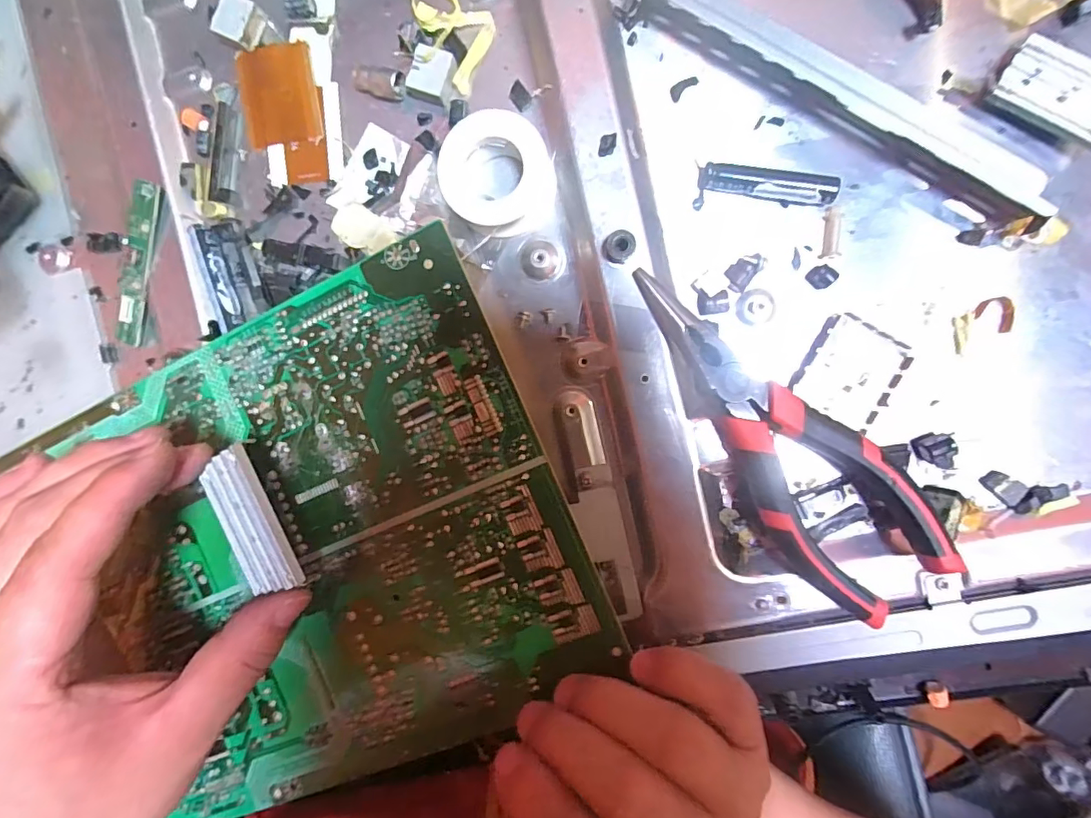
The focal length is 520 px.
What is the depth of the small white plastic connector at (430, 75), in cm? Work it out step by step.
Opposite edges: (441, 48), (425, 101)
Real span: about 2.3 cm
Span in the image = sqrt((441 - 425)^2 + (101 - 48)^2) = 55 px
Depth = focal length * real span / span in the image = 520 * 2.3 / 55 = 21.7 cm
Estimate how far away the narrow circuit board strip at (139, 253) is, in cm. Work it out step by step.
Opposite edges: (149, 181), (126, 345)
Real span: about 7.5 cm
Span in the image = sqrt((149 - 126)^2 + (345 - 181)^2) = 166 px
Depth = focal length * real span / span in the image = 520 * 7.5 / 166 = 23.5 cm
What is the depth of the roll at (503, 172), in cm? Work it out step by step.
Opposite edges: (496, 108), (496, 233)
Real span: about 5.1 cm
Span in the image = 233 - 108 = 125 px
Depth = focal length * real span / span in the image = 520 * 5.1 / 125 = 21.2 cm
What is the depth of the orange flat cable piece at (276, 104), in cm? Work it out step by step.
Opposite edges: (274, 43), (297, 185)
Real span: about 6.3 cm
Span in the image = sqrt((297 - 274)^2 + (185 - 43)^2) = 144 px
Depth = focal length * real span / span in the image = 520 * 6.3 / 144 = 22.8 cm
